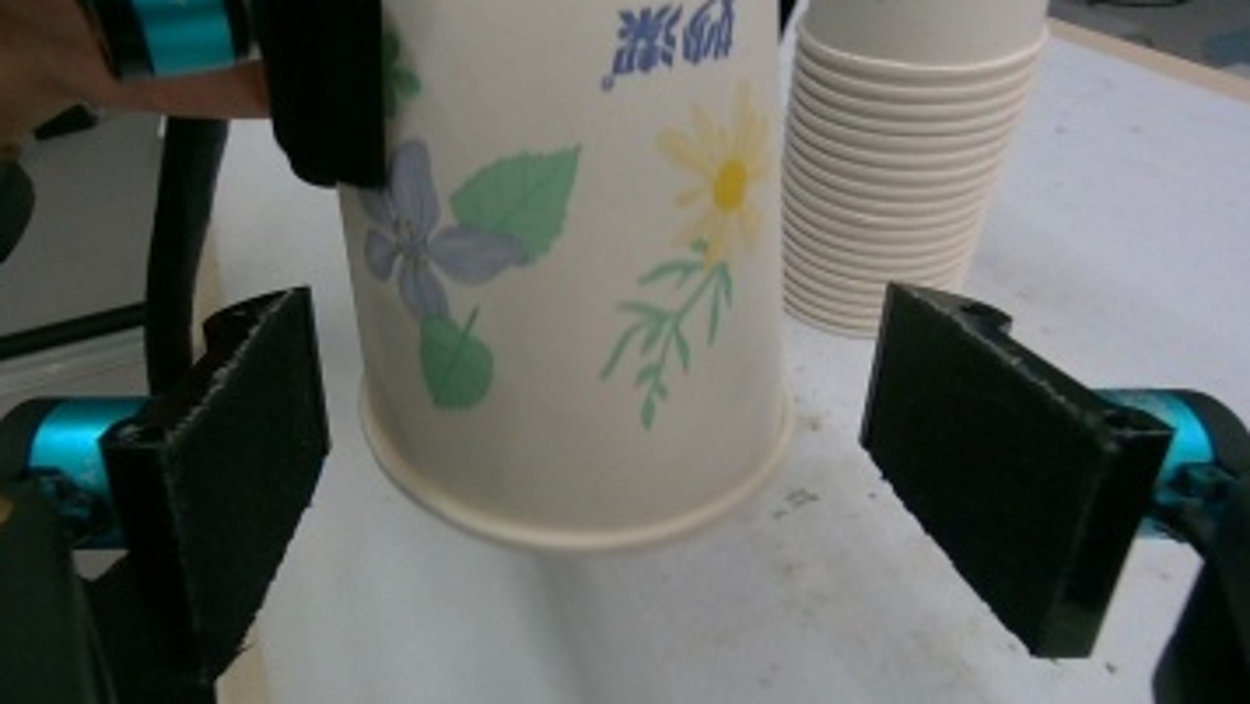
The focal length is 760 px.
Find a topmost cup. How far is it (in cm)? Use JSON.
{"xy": [905, 8], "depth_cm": 21.3}
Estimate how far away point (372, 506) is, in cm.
24.7
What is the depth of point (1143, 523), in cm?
7.8
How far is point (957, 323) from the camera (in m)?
0.094
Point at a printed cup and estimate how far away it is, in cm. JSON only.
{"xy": [565, 239], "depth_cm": 8.9}
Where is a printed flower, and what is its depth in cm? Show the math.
Location: (407, 246)
Endpoints: (380, 189), (470, 282)
Size in the image = sqrt((470 - 380)^2 + (282 - 189)^2) = 129 px
Physical size: about 1.6 cm
Distance from the camera = focal length * physical size / size in the image = 760 * 1.6 / 129 = 9.4 cm
